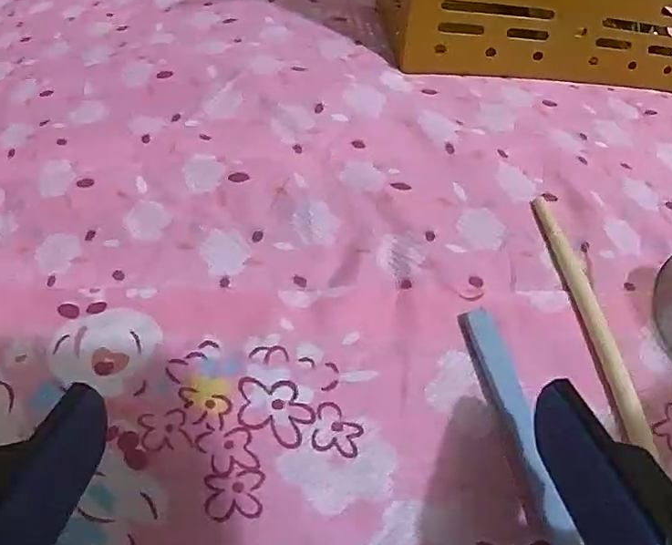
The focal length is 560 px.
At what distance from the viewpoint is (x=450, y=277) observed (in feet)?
0.530

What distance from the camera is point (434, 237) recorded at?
0.559 feet

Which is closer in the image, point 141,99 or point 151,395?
point 151,395

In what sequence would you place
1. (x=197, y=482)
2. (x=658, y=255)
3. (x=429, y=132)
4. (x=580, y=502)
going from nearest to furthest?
1. (x=580, y=502)
2. (x=197, y=482)
3. (x=658, y=255)
4. (x=429, y=132)

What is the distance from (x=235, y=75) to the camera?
0.216 metres

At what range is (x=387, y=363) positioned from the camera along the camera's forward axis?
0.473 ft

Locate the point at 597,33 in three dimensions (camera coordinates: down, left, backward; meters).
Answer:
(-0.104, -0.117, -0.215)

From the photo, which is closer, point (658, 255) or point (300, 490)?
point (300, 490)

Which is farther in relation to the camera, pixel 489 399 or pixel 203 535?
pixel 489 399

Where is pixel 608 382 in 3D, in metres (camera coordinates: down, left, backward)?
(0.031, -0.076, -0.142)

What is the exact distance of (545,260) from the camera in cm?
16.8

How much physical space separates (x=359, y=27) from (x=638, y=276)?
16.8 cm

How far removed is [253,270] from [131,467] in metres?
0.065

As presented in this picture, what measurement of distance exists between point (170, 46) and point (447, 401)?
192 mm

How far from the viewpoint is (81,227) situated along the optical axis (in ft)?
0.540

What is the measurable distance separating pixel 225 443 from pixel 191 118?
124 mm

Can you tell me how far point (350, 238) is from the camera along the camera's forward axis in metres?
0.169

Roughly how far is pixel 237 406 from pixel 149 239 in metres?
0.061

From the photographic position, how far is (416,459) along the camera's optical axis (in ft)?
0.422

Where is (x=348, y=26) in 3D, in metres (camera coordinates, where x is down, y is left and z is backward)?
(-0.115, -0.007, -0.246)

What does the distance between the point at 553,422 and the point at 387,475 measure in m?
0.040

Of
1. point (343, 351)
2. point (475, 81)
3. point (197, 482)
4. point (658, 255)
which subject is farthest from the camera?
point (475, 81)

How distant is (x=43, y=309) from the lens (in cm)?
14.6
